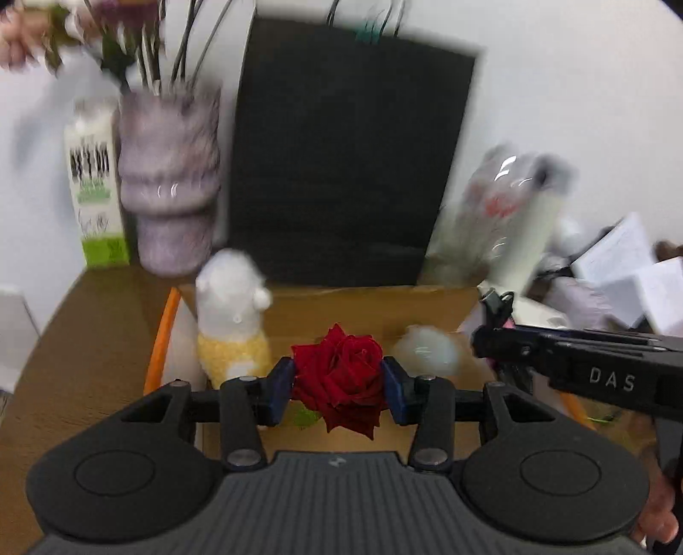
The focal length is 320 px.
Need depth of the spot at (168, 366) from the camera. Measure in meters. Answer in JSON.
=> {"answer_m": 0.196}
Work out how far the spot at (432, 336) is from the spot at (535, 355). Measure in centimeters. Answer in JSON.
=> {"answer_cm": 15.2}
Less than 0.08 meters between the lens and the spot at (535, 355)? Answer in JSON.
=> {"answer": false}
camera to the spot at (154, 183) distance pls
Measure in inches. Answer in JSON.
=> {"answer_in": 11.5}
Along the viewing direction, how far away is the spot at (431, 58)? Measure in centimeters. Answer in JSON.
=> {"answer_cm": 26.5}
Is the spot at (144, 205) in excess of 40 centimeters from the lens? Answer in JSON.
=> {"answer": false}
